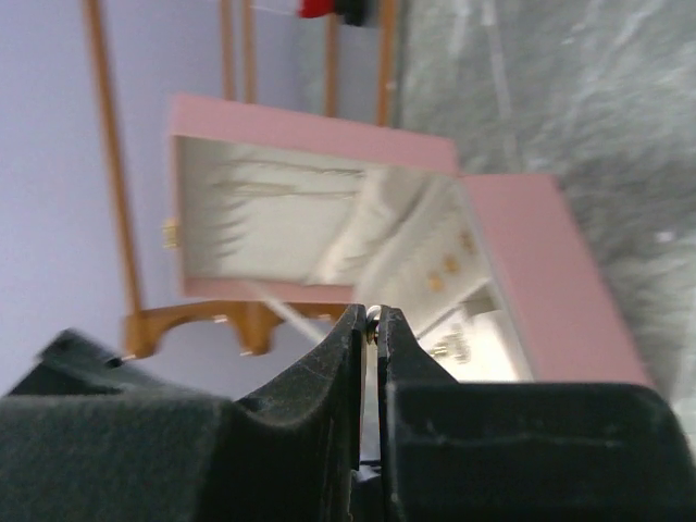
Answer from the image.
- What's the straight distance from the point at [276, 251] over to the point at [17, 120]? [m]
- Somewhere around 0.541 meters.
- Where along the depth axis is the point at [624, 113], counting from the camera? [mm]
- Depth: 265 millimeters.
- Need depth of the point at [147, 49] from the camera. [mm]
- Roughly 786 millimeters.
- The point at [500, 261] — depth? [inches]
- Close to 10.7 inches.
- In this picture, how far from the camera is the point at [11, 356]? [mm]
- Around 692 millimeters.
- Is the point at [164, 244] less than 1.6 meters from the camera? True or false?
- true
